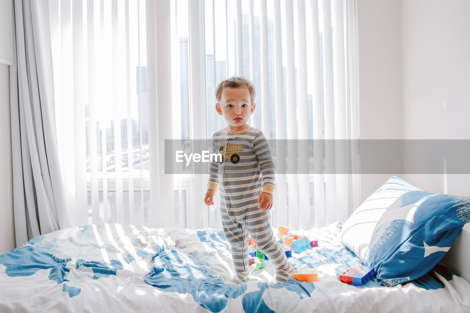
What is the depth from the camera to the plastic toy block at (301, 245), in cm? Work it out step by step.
Edges: (292, 249), (309, 241)
True size parallel to the image plane ≈ 10.0 cm
Size in the image = √((309 - 292)² + (249 - 241)²) = 19 px
Focal length ≈ 310 px
Depth = focal length × true size / size in the image = 310 × 10.0 / 19 = 163.2 cm
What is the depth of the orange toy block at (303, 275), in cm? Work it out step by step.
Edges: (292, 275), (317, 275)
True size parallel to the image plane ≈ 9.9 cm
Size in the image = 317 - 292 = 25 px
Depth = focal length × true size / size in the image = 310 × 9.9 / 25 = 122.8 cm
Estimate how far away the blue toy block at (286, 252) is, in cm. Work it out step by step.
Edges: (264, 255), (292, 253)
True size parallel to the image plane ≈ 13.4 cm
Size in the image = √((292 - 264)² + (255 - 253)²) = 28 px
Depth = focal length × true size / size in the image = 310 × 13.4 / 28 = 148.4 cm
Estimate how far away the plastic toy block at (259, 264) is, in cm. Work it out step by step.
Edges: (257, 256), (257, 270)
True size parallel to the image plane ≈ 6.1 cm
Size in the image = 270 - 256 = 14 px
Depth = focal length × true size / size in the image = 310 × 6.1 / 14 = 135.1 cm
